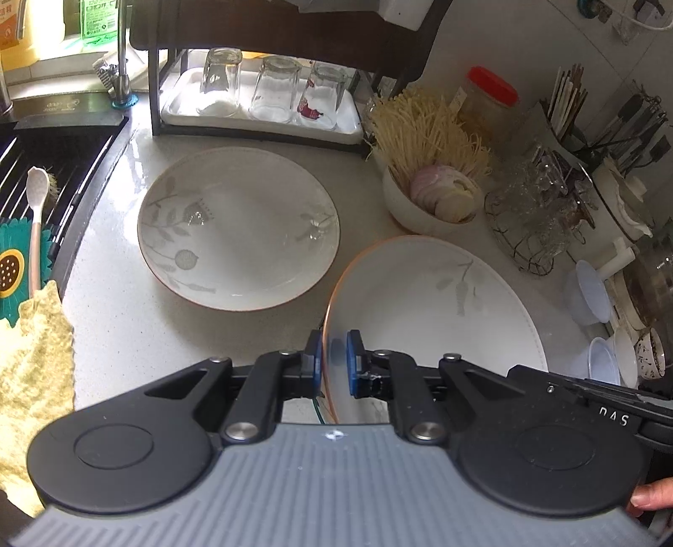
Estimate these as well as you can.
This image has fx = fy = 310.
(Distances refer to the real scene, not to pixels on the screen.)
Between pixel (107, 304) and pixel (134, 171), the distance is 16.1 centimetres.
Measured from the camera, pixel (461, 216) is 31.0 centimetres away.
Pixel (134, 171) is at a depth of 29.3 centimetres.
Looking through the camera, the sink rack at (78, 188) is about 27.0 centimetres away.
